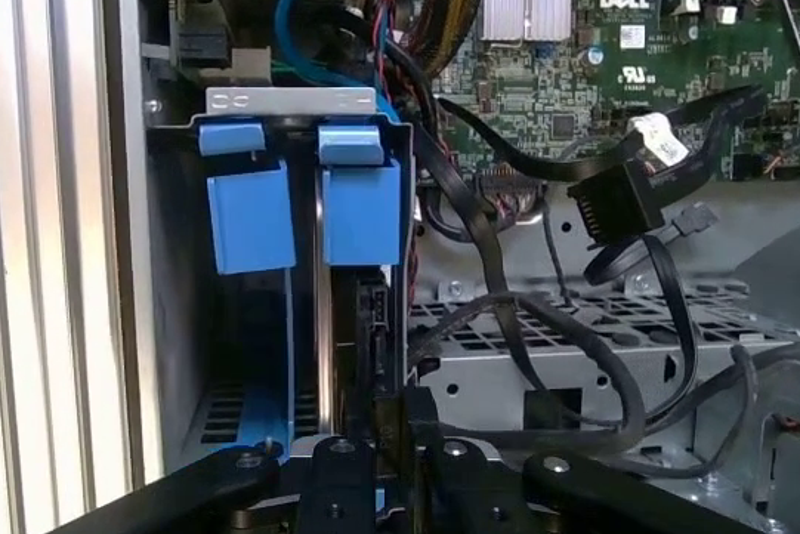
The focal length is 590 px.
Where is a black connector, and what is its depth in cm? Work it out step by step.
Pixel: (614, 200)
Edge pixels: (582, 218), (653, 190)
Size in the image = sqrt((653 - 582)**2 + (218 - 190)**2) = 76 px
True size ~ 1.4 cm
Depth = focal length * true size / size in the image = 590 * 1.4 / 76 = 10.9 cm
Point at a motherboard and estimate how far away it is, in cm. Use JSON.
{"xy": [641, 49], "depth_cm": 29.7}
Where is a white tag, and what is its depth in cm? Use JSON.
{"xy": [654, 126], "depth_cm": 19.5}
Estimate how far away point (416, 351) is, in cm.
22.8
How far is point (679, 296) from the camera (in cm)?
23.4
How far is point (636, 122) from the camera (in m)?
0.194
